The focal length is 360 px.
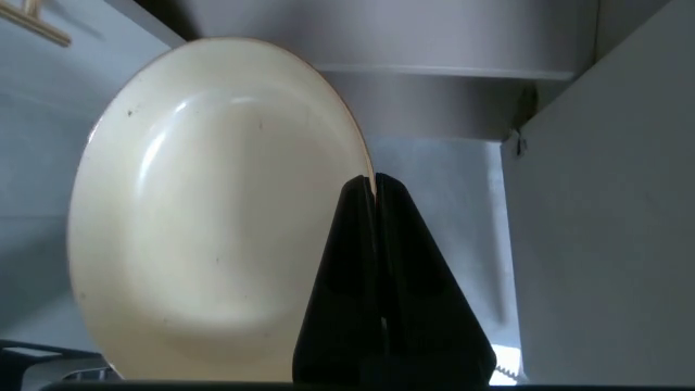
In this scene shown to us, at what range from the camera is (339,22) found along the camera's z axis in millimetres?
407

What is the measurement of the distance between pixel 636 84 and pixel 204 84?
27.5 centimetres

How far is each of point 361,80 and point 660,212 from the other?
22.11 inches

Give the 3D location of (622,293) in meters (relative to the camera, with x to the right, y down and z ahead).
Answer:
(0.207, 0.074, 0.270)

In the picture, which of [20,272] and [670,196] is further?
[20,272]

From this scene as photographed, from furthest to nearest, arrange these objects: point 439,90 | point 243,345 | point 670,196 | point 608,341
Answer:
point 439,90 → point 608,341 → point 670,196 → point 243,345

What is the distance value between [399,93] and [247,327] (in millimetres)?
602

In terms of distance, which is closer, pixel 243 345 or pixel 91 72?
pixel 243 345

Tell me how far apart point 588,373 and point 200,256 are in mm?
372

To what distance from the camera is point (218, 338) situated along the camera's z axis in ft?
0.54

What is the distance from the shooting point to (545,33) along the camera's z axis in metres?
0.36

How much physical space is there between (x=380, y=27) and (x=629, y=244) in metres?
0.31

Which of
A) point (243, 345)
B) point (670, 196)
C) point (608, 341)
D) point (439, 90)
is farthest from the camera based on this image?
point (439, 90)

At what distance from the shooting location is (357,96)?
2.332 feet

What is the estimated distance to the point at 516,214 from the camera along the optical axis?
541mm

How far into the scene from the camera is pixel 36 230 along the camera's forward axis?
695 mm

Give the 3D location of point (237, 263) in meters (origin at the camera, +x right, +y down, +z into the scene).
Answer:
(-0.054, 0.033, 0.177)

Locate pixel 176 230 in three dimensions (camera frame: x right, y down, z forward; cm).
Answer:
(-8.7, 1.8, 18.3)

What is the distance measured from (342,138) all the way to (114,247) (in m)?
0.12

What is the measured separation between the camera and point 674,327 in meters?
0.22

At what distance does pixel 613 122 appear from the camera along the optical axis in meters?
0.27

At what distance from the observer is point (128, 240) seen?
0.589 feet
